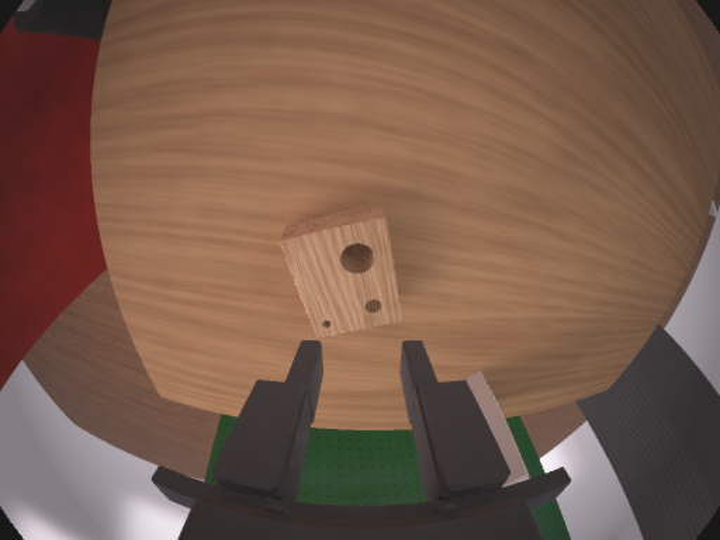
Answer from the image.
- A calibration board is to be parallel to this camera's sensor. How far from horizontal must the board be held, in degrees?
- Roughly 30°
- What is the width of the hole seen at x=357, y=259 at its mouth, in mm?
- Roughly 18 millimetres
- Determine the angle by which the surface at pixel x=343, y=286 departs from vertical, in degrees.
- Roughly 90°
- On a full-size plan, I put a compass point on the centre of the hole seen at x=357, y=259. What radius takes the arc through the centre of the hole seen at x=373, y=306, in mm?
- Roughly 33 millimetres
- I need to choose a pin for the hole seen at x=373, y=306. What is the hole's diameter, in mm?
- Roughly 10 millimetres
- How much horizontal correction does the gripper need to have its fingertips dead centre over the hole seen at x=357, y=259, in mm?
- Roughly 24 millimetres
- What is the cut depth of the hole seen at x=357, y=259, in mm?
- Roughly 20 millimetres
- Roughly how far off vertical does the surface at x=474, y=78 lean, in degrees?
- Roughly 90°
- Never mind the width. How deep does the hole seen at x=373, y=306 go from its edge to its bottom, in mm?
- Roughly 6 millimetres
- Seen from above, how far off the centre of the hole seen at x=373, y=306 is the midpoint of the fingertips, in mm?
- Roughly 13 millimetres
